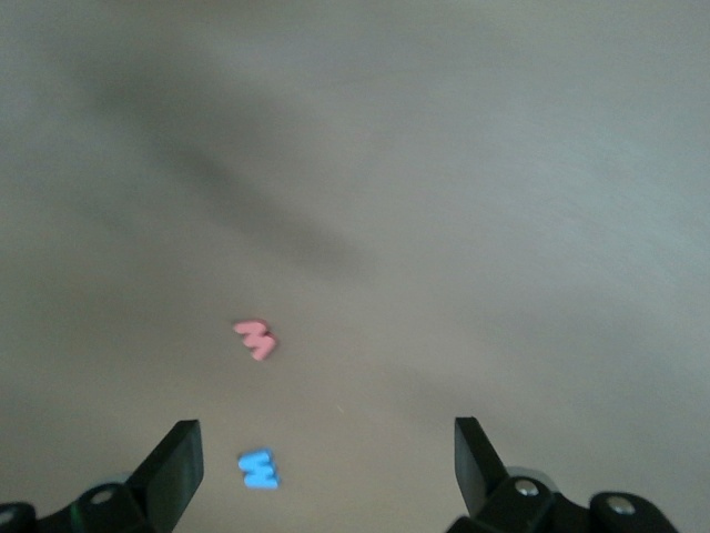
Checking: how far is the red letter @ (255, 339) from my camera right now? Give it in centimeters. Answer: 36.1 centimeters
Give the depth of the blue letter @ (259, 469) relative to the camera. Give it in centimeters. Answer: 40.0 centimeters
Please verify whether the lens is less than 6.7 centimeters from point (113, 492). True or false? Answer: false
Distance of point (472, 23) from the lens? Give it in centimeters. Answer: 28.8 centimeters
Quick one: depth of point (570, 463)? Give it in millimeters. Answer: 372 millimeters
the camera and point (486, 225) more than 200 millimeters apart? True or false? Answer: true
